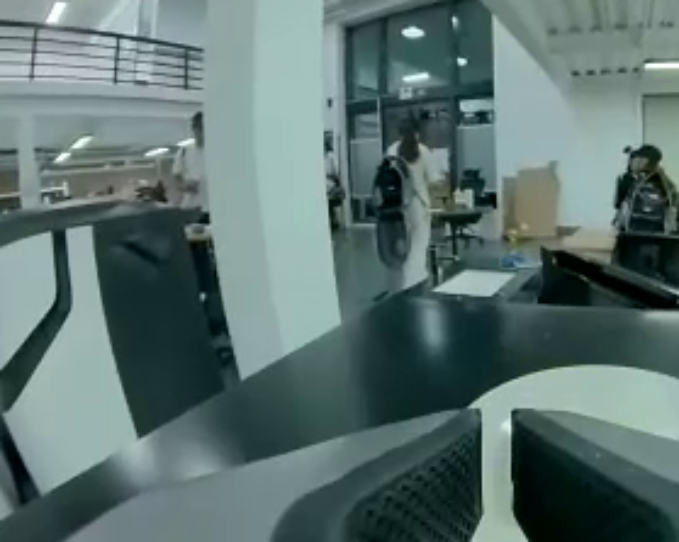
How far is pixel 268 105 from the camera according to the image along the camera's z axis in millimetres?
984

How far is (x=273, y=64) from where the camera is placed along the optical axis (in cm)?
97.2

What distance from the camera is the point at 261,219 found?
1014mm

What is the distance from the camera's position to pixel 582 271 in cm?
53.3

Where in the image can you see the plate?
[633,407]
